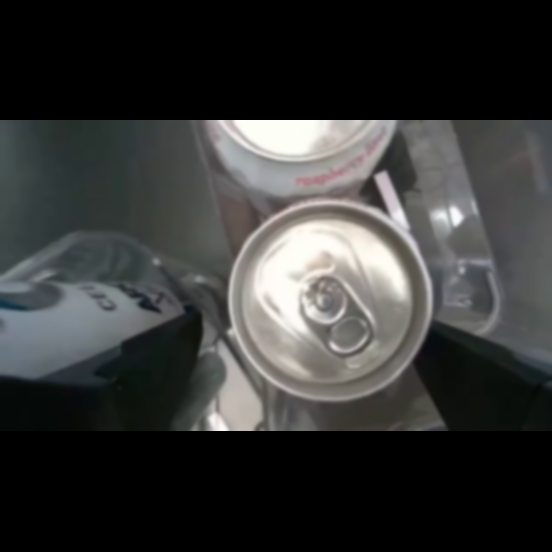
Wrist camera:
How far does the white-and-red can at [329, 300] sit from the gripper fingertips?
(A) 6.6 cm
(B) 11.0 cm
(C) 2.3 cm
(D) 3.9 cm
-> C
